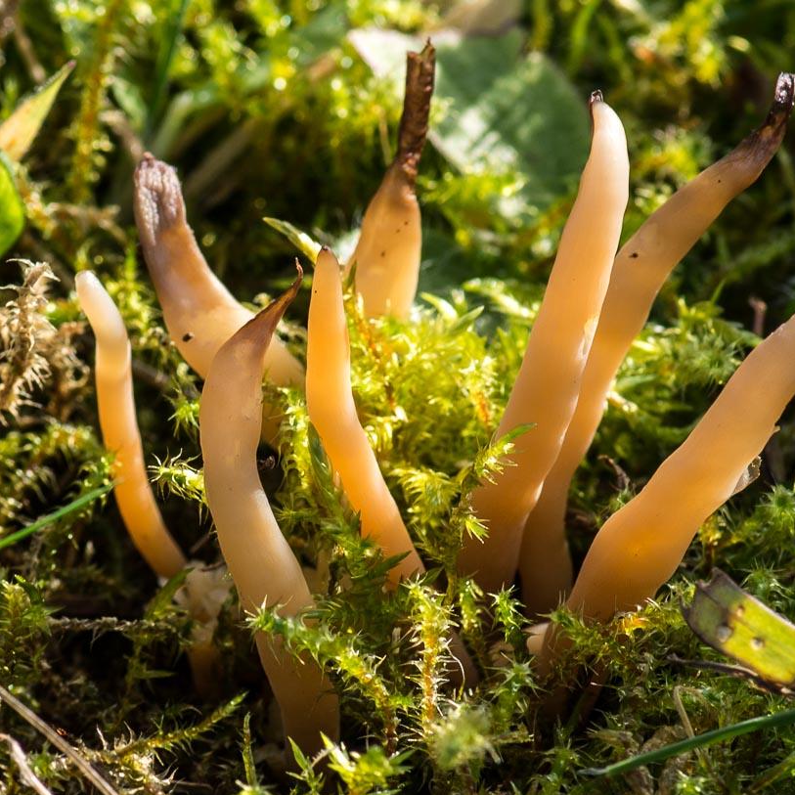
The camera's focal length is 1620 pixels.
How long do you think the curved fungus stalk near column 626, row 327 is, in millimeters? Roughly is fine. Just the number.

51

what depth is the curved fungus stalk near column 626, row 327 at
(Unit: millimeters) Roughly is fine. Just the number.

141

